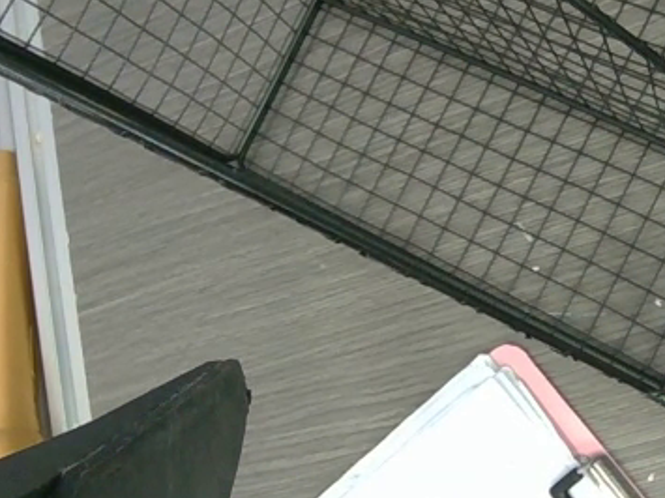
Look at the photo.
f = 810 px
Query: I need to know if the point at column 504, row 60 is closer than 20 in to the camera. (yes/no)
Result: Yes
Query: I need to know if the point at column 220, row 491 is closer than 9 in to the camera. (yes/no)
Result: Yes
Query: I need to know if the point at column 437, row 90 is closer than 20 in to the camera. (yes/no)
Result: Yes
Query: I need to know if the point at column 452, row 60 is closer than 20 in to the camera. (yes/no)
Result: Yes
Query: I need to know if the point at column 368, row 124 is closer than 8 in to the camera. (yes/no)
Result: No
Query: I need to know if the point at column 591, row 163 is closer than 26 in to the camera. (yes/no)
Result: Yes
